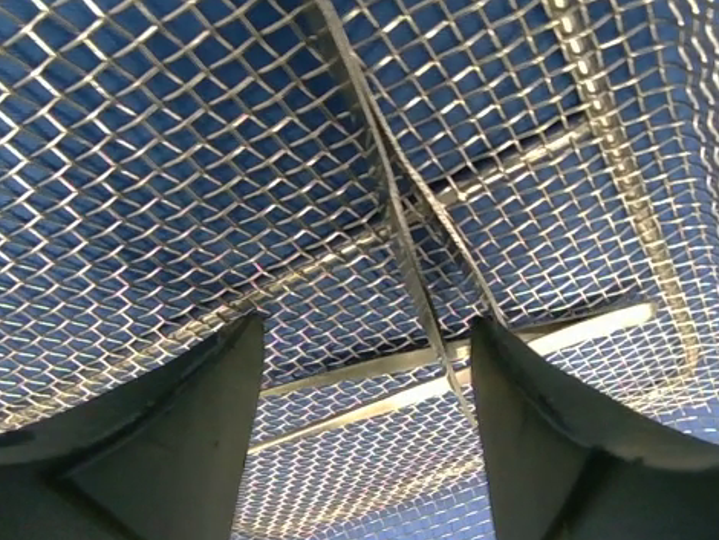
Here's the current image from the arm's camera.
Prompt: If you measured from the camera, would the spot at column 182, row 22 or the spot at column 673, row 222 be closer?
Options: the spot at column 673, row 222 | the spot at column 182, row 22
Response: the spot at column 182, row 22

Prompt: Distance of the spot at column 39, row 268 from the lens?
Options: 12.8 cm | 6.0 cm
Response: 12.8 cm

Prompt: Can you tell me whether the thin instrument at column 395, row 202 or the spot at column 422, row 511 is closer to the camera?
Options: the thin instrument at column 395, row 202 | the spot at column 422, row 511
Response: the thin instrument at column 395, row 202

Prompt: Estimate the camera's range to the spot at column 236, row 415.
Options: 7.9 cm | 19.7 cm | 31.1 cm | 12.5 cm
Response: 12.5 cm

